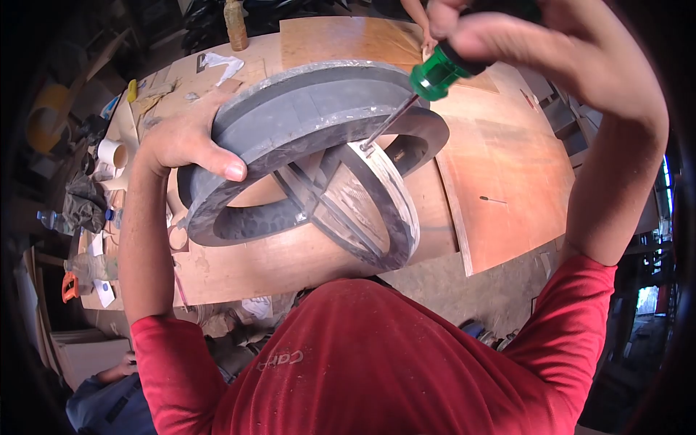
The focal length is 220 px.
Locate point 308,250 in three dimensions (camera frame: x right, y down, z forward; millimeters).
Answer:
(-116, 71, 641)

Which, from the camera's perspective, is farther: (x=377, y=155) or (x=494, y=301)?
(x=494, y=301)

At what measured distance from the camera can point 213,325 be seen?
53.25 inches

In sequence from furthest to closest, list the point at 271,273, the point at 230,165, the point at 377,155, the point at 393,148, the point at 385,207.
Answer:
the point at 271,273 → the point at 393,148 → the point at 385,207 → the point at 377,155 → the point at 230,165

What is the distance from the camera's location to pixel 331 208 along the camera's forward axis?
40.7 cm

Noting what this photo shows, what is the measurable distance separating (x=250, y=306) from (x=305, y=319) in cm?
121.1

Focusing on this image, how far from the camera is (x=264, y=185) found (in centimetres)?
65.9

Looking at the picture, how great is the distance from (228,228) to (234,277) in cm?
24.2

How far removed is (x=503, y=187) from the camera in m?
0.730

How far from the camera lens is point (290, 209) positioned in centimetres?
60.1

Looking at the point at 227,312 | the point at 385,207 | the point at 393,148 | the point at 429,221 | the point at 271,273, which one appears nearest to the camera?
the point at 385,207

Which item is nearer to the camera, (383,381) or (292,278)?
(383,381)

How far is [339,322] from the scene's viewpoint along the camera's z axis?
0.280 m

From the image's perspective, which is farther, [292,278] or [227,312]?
[227,312]

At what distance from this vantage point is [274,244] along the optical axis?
2.050 ft

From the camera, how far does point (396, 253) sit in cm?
34.1

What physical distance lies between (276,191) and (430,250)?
0.540 metres

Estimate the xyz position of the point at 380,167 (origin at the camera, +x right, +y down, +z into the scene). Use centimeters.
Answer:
(3.4, -6.2, 23.2)

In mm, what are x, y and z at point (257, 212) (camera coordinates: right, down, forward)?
(-229, -32, 531)

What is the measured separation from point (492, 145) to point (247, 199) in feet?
3.164

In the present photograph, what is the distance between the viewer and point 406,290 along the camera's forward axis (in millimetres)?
1482

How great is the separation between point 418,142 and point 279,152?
0.322 m

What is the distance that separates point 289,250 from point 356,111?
0.519m
